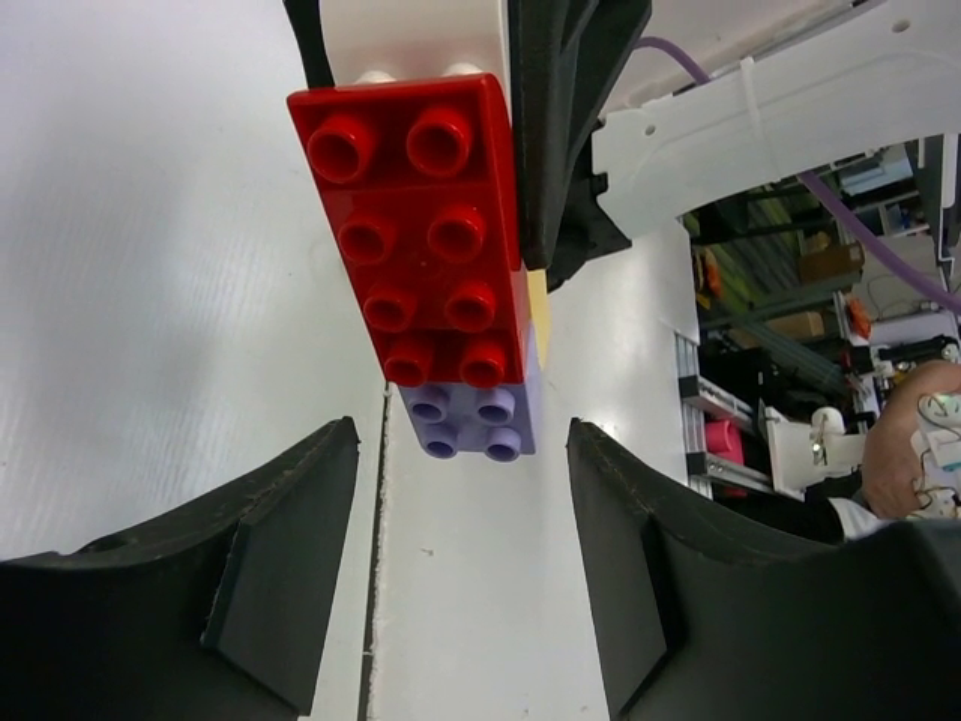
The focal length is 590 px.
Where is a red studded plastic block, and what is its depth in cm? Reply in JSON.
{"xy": [412, 158], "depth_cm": 8.9}
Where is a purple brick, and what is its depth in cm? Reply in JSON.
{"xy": [455, 416], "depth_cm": 13.3}
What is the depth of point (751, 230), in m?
2.08
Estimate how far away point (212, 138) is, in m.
0.35
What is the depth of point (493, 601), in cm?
43.9
